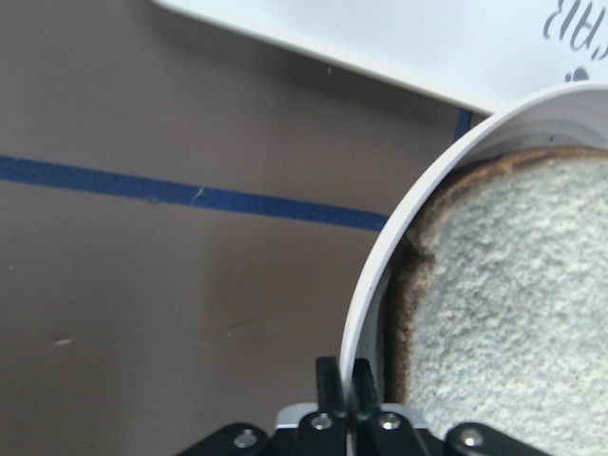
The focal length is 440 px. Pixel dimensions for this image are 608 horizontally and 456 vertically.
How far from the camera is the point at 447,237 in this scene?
0.143 m

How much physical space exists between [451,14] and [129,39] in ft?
0.539

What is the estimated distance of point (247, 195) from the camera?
219mm

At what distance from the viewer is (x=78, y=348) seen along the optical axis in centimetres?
20.5

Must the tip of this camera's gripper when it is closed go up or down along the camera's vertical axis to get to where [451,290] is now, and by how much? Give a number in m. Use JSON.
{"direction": "up", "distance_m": 0.038}

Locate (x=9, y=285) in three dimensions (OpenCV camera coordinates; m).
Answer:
(-0.129, 0.024, 0.191)

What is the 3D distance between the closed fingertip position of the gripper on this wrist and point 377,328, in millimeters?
29

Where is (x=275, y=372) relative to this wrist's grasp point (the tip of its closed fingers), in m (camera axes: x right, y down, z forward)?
(-0.029, 0.021, 0.080)

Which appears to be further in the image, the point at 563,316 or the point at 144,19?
the point at 144,19

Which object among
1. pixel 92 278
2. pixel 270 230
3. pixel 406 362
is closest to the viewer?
pixel 406 362

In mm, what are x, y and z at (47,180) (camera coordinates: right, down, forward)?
(-111, -21, 189)

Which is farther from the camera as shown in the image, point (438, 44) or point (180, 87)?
point (438, 44)

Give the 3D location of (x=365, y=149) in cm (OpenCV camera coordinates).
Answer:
(3.1, -4.3, 23.5)

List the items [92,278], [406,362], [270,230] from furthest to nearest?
[270,230], [92,278], [406,362]

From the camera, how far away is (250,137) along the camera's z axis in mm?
214

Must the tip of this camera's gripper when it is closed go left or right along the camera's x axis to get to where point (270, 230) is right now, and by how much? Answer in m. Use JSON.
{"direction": "left", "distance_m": 0.031}

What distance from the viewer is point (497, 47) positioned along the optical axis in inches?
9.81

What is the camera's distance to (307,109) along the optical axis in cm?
22.1

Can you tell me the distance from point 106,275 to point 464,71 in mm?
214

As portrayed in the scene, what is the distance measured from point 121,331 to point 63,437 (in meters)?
0.058

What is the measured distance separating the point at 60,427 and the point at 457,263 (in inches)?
7.74

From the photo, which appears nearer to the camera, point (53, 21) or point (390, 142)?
point (53, 21)

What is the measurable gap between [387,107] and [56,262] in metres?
0.178

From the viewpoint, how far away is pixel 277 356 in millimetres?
239

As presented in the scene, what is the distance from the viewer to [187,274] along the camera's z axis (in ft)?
0.708

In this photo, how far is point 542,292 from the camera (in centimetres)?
15.2

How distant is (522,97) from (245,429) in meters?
0.246
